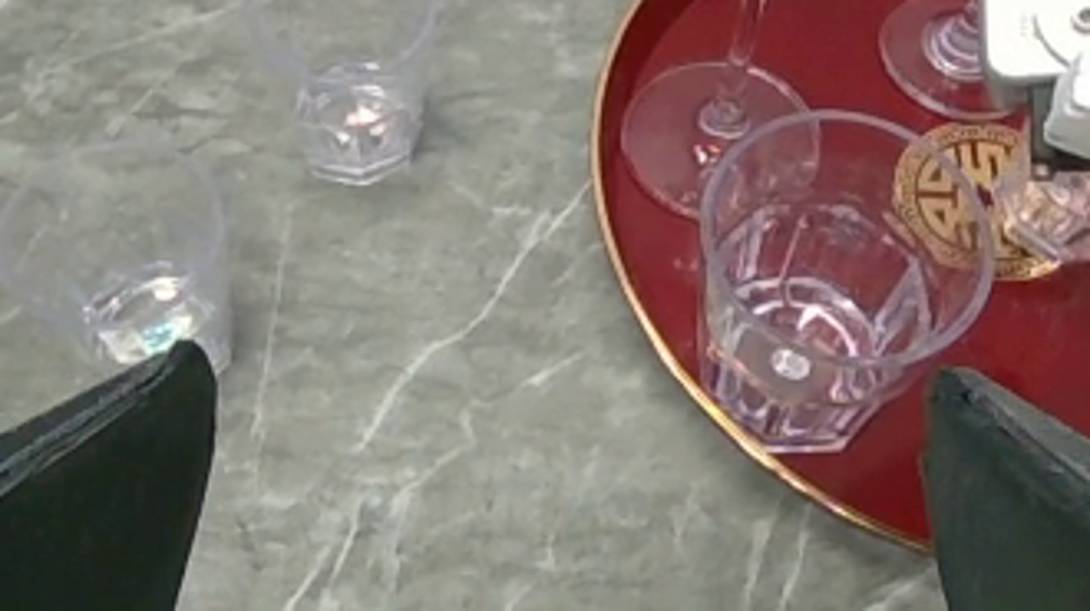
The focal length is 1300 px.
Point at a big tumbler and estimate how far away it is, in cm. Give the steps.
Pixel: (830, 279)
Endpoints: (845, 113), (845, 440)
Size in the image = 440 - 113 = 327 px
Physical size ≈ 10.3 cm
Depth = focal length × physical size / size in the image = 1300 × 10.3 / 327 = 40.9 cm
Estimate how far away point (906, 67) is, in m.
0.510
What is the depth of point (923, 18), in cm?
52.5
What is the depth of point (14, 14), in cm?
49.6
